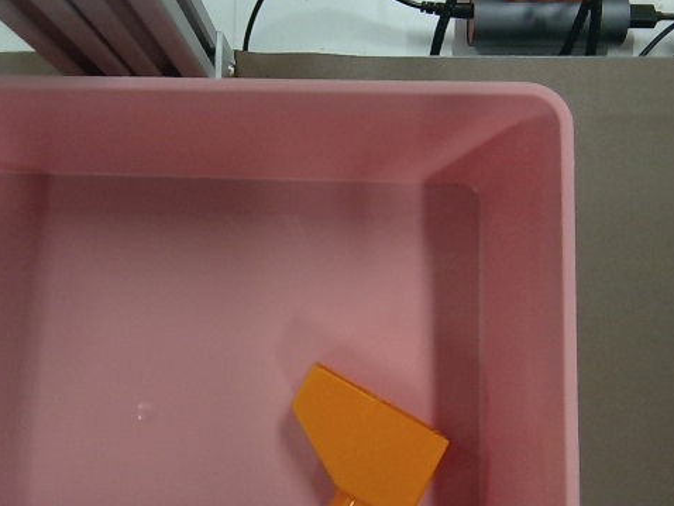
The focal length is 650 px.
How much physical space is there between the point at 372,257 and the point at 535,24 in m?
0.203

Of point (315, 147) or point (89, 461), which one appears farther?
point (89, 461)

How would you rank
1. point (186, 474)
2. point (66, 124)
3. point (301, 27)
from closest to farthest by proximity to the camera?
point (66, 124), point (186, 474), point (301, 27)

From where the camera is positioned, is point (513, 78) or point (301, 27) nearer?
point (513, 78)

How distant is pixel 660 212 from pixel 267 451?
212 mm

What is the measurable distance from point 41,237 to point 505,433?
228mm

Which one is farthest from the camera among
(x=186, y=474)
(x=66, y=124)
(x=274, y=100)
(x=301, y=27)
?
(x=301, y=27)

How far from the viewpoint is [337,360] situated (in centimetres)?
29.9

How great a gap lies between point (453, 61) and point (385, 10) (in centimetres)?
13.7

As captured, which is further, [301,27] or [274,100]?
[301,27]

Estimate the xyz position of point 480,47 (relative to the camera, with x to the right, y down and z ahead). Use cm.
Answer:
(9.2, -13.2, 41.5)

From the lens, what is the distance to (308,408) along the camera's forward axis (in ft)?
0.878

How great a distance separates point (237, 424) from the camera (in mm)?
298

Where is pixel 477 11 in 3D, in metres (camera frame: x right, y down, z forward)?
(0.088, -0.151, 0.403)

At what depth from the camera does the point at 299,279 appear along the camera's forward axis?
305 mm

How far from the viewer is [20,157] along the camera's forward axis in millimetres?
294

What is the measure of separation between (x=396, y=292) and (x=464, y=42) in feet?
0.687

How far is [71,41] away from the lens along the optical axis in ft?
0.797

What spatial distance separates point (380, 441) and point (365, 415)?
1.2 cm

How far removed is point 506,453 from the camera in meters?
0.256

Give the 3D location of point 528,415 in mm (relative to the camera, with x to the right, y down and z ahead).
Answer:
(67, 57, 230)

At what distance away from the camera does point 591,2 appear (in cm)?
34.0

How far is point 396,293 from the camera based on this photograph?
0.302 metres
